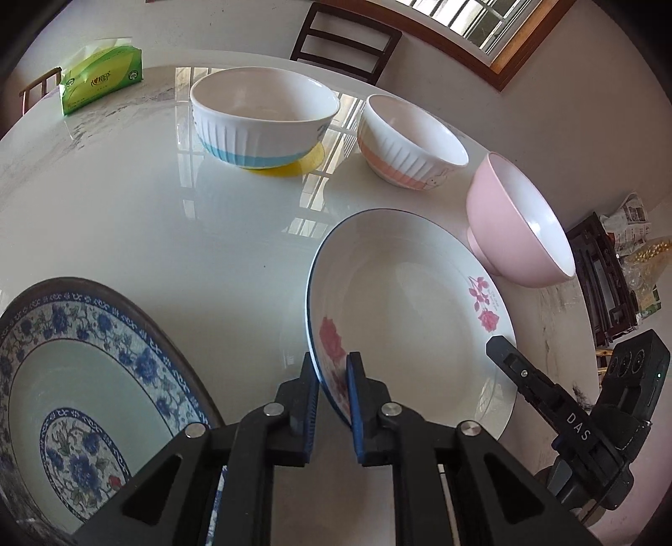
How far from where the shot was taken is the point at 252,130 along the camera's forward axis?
0.426 feet

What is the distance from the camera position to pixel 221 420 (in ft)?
0.308

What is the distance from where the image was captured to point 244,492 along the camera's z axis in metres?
0.044

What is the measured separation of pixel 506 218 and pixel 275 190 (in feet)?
0.600

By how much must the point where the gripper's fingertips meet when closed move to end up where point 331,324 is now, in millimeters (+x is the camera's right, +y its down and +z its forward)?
(0, -16, 11)

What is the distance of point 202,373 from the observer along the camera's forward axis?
0.120 meters

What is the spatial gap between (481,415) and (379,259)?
135 millimetres

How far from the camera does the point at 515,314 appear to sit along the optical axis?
0.231 m

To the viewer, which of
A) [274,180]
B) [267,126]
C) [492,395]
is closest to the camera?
[267,126]

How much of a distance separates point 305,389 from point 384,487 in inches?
3.90

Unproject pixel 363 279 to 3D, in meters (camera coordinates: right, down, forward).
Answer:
(0.021, -0.007, 0.169)

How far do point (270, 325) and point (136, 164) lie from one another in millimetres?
182

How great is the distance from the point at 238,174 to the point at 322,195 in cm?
7.0

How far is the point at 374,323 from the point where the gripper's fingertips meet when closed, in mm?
44

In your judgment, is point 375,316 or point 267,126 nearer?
point 267,126

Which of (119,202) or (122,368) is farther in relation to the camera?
(119,202)

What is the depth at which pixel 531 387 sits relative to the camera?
4.94 inches

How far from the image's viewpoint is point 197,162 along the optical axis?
17.2 cm

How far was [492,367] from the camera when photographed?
167 millimetres

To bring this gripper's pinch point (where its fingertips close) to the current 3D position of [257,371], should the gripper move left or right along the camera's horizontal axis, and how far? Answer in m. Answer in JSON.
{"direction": "left", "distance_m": 0.039}

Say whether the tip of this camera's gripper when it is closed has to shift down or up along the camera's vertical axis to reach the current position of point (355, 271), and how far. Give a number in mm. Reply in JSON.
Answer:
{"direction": "up", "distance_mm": 47}

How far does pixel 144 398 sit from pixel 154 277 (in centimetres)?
7.2

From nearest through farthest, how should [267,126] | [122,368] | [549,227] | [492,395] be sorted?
[122,368], [267,126], [492,395], [549,227]

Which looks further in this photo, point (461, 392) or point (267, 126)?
point (461, 392)

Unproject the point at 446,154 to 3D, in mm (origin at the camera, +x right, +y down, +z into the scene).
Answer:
(123, -145, 229)

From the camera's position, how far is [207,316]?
0.435ft

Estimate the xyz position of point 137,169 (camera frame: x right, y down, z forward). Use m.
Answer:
(-0.161, -0.101, 0.151)
